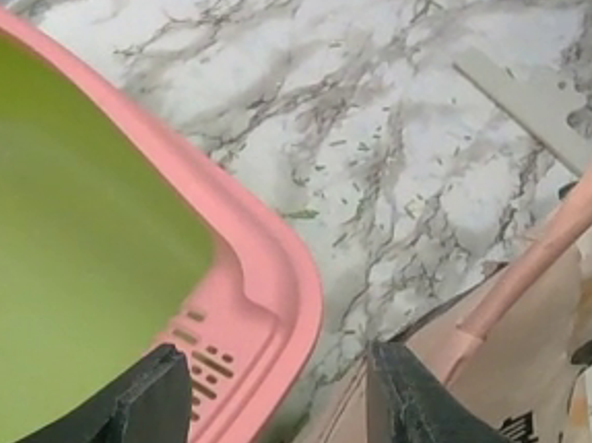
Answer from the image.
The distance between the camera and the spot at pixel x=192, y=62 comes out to 0.63 m.
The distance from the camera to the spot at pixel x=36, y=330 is 0.51 m.
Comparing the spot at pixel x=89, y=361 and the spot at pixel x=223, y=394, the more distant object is the spot at pixel x=89, y=361.
